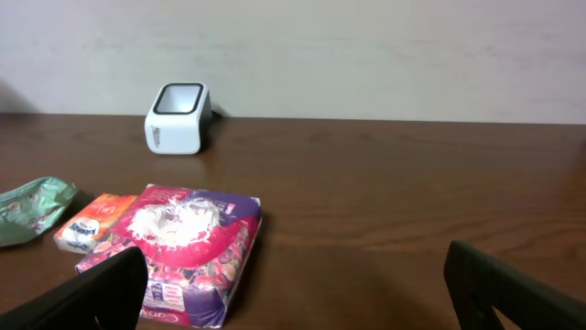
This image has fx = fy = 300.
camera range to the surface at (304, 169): 45 centimeters
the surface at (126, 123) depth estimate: 60 centimeters
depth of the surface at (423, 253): 31 centimeters
